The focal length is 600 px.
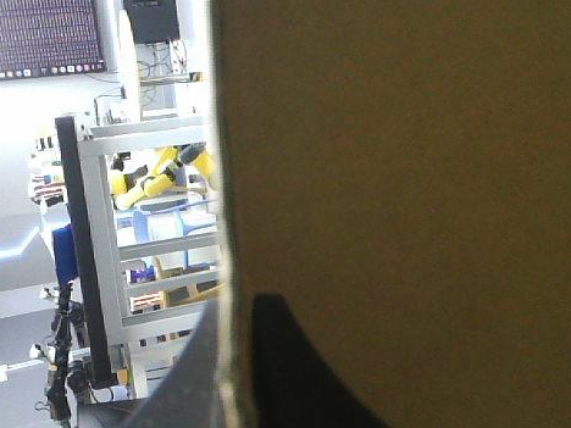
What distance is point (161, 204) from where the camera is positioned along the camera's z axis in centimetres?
329.9

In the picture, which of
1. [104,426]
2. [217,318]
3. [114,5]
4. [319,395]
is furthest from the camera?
[114,5]

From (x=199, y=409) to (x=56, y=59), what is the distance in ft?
16.04

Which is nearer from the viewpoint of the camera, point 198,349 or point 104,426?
point 198,349

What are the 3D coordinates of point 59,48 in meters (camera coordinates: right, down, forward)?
(-1.729, -1.271, 4.470)

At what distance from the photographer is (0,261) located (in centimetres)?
475.5

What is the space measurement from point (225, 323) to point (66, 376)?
56.72 inches

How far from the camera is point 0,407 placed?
367.7 cm

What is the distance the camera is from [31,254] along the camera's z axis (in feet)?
15.78

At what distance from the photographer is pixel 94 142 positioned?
4.863 feet

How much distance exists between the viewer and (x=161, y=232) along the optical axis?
313.6 centimetres

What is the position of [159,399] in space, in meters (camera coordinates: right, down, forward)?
(-0.017, 0.025, 0.081)

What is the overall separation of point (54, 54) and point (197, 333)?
4867 millimetres

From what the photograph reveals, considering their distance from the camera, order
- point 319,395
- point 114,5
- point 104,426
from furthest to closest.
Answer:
point 114,5
point 104,426
point 319,395

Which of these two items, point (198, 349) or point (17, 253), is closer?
point (198, 349)

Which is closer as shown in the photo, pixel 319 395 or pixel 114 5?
pixel 319 395

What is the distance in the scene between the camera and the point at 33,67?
14.585 feet

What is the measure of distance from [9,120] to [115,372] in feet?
11.69

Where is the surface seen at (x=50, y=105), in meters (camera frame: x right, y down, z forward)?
(-1.815, -0.840, 4.532)

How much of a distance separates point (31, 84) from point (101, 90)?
1.717 feet

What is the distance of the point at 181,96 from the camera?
3845mm

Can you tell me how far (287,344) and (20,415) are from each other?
4046mm

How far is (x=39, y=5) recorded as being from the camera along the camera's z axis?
434.6 centimetres
